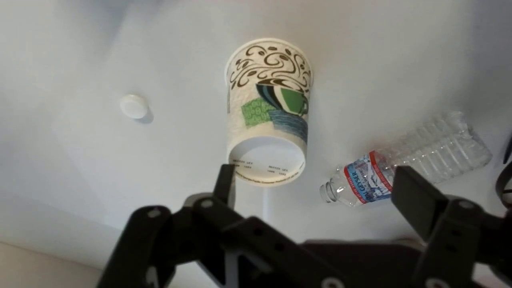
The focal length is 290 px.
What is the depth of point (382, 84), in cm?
29.9
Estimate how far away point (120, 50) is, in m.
0.283
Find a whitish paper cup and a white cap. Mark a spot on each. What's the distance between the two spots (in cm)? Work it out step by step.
Whitish paper cup: at (269, 76), depth ≈ 23.6 cm
White cap: at (134, 104), depth ≈ 32.3 cm
Gap in the image plane ≈ 14.6 cm
Depth gap = 32.3 - 23.6 = 8.7 cm
Total distance = sqrt(gap in the image plane^2 + depth gap^2) = sqrt(14.6^2 + 8.7^2) = 17.0 cm
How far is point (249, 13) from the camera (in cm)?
25.3
